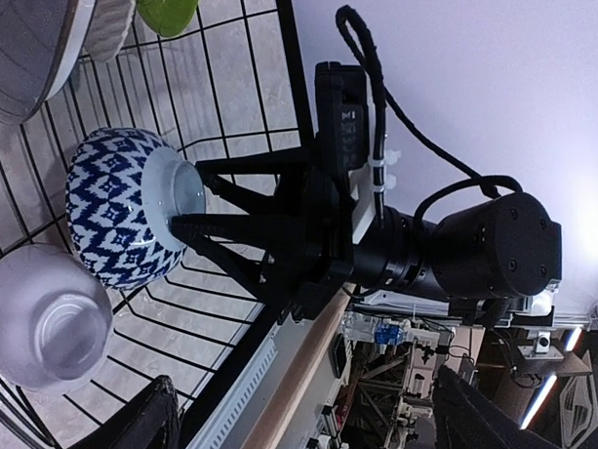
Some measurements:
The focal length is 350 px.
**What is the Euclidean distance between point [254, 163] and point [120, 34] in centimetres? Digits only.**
12.0

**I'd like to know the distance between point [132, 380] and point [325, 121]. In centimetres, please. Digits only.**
32.6

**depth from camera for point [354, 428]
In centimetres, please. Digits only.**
352.1

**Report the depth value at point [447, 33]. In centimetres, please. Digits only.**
51.2

